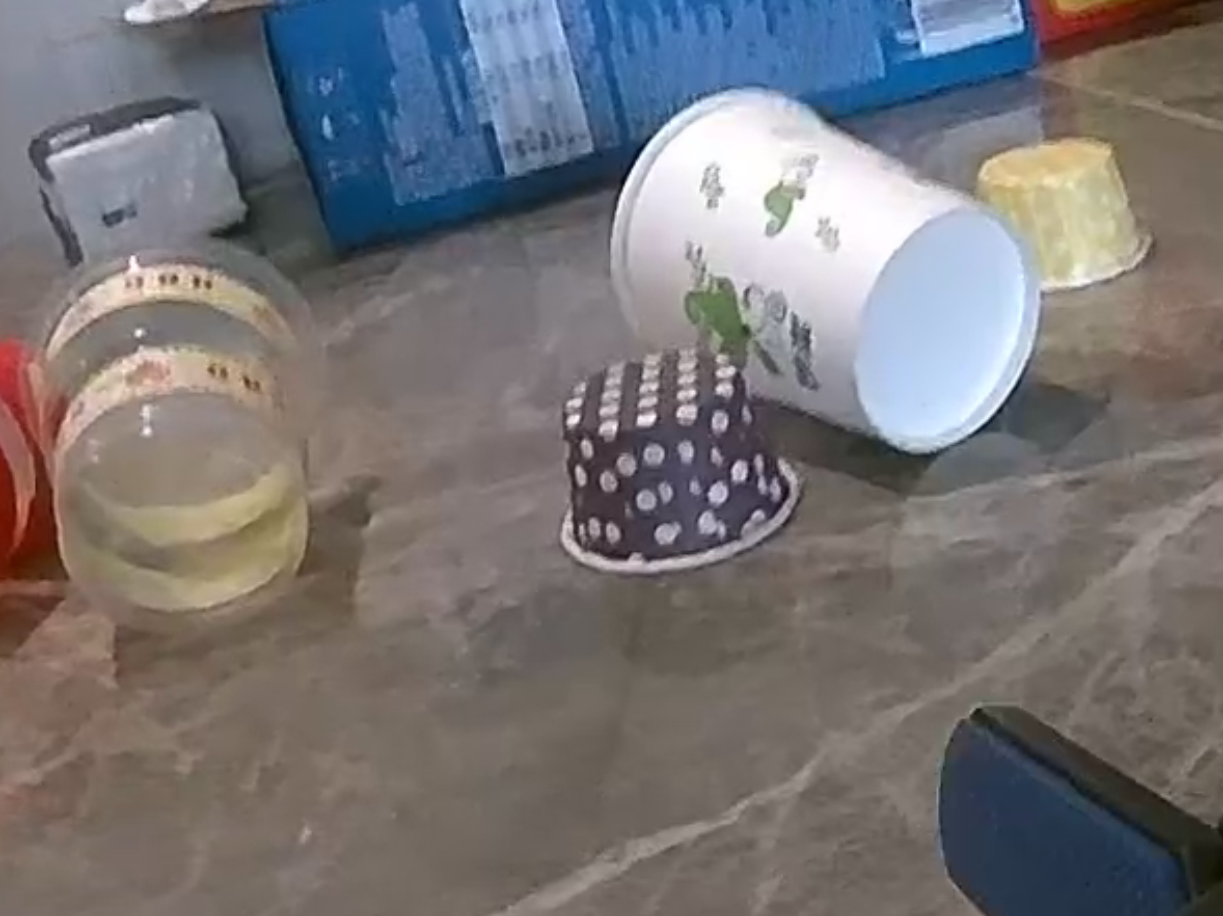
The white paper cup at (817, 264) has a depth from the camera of 0.298 metres.
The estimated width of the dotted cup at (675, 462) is 0.046 metres.
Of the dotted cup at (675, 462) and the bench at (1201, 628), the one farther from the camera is the dotted cup.
